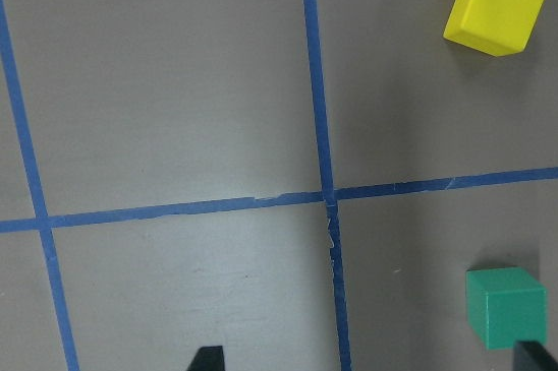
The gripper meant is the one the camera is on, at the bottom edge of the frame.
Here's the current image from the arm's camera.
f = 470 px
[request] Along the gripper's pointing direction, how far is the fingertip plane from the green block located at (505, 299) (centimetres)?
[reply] 20.1 cm.
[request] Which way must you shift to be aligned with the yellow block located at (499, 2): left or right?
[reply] The answer is right.
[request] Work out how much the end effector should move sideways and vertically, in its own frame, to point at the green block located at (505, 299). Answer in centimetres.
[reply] It's 12.3 cm to the right and 5.4 cm down in the gripper's frame.
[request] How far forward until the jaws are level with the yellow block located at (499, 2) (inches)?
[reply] 7.4 in forward.
